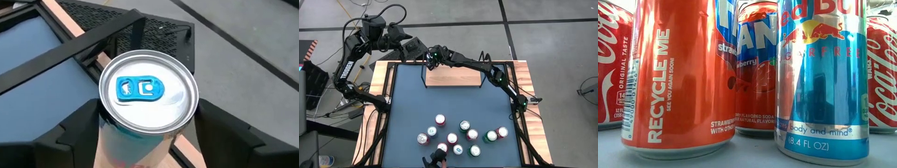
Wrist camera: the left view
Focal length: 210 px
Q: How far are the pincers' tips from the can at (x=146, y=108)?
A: 1.1 cm from the fingertips.
